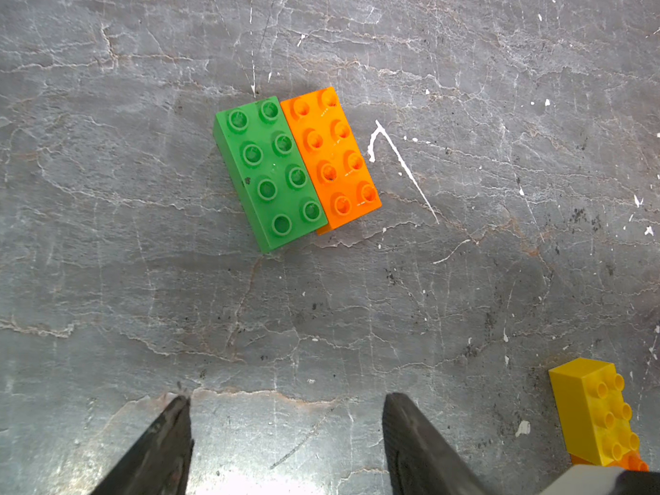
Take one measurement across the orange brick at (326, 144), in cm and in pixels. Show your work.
Real size ≈ 6.3 cm
Edge pixels: (310, 93), (350, 221)
Size in the image = √((350 − 310)² + (221 − 93)²) = 134 px
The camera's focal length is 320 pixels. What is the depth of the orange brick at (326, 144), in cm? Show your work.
Distance from the camera = focal length × real size / size in the image = 320 × 6.3 / 134 = 15.0 cm
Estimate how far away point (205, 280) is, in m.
0.15
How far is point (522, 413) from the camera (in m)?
0.20
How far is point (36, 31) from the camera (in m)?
0.15
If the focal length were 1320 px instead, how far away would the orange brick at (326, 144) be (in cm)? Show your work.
Distance from the camera = focal length × real size / size in the image = 1320 × 6.3 / 134 = 62.1 cm
